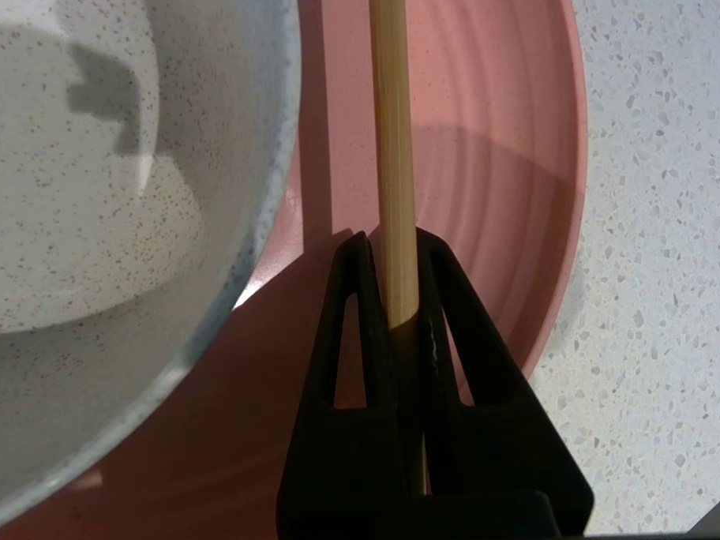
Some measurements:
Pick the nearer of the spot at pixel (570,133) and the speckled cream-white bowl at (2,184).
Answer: The speckled cream-white bowl at (2,184) is nearer.
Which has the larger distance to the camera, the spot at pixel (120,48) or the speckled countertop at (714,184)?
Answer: The speckled countertop at (714,184) is further.
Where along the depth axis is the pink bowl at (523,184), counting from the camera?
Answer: I'd estimate 13.0cm.
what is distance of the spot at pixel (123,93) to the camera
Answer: The depth is 10.9cm.
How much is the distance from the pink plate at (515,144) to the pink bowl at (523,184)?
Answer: roughly 1.1cm
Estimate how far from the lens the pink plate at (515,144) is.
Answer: Around 13.2cm.
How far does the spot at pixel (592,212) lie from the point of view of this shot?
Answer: 16.1cm or so.
